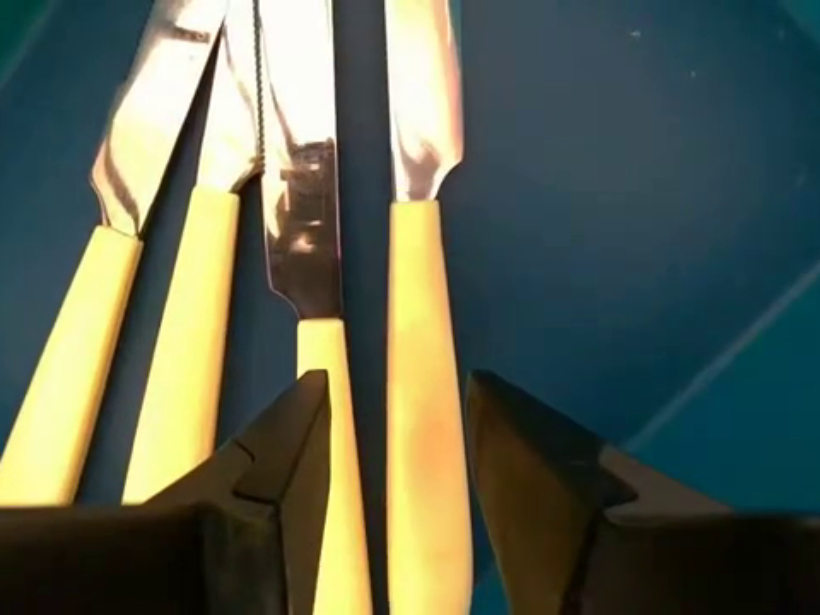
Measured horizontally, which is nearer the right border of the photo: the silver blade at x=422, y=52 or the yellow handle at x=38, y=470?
the silver blade
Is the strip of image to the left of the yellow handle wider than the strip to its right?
no
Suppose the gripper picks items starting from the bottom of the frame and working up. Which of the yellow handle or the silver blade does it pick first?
the yellow handle
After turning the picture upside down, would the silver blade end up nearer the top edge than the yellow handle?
no
